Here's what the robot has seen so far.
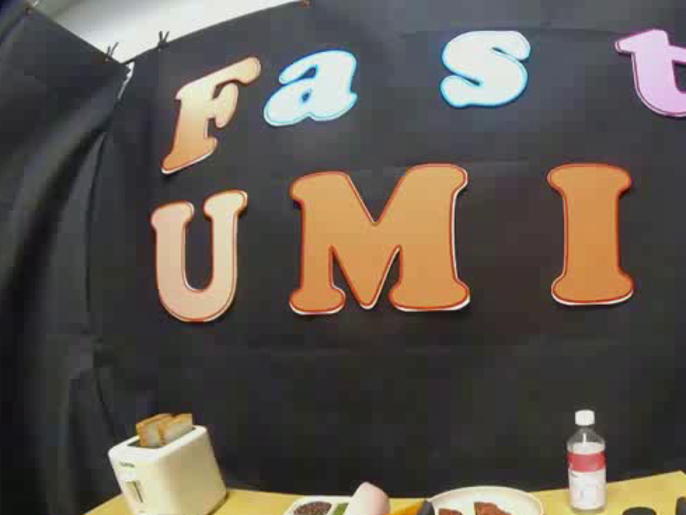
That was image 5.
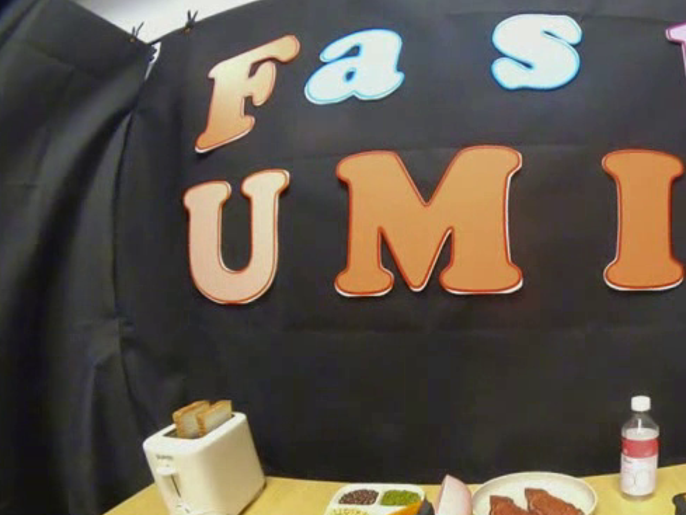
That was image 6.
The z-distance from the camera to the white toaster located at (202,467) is 23.4 inches.
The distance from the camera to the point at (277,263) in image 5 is 35.7 inches.
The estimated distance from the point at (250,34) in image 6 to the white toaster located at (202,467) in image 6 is 42.0 inches.
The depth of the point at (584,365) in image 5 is 27.1 inches.
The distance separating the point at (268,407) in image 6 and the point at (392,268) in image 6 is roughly 16.4 inches.
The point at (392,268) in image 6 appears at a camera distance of 32.5 inches.
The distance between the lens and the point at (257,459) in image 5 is 34.6 inches.
